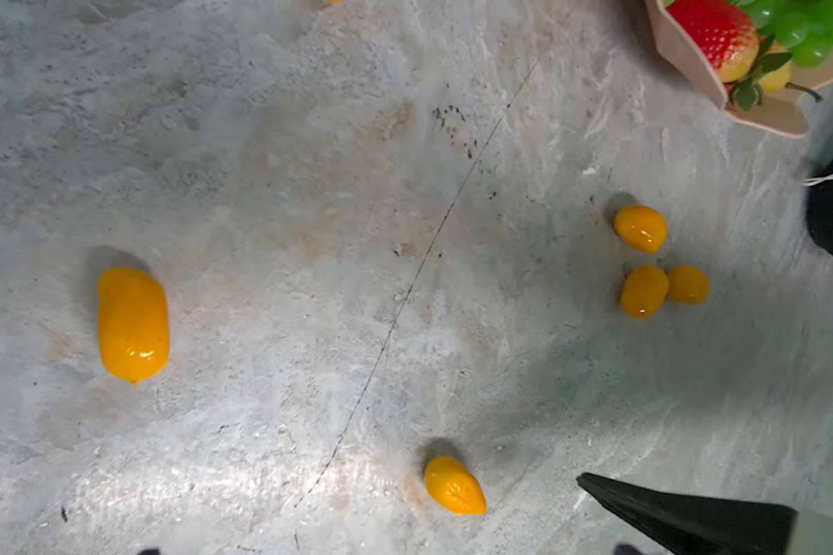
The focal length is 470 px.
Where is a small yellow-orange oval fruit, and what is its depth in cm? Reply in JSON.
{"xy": [133, 307], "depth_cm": 16.8}
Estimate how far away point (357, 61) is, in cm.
21.9
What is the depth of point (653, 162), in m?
0.324
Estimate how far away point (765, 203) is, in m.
0.398
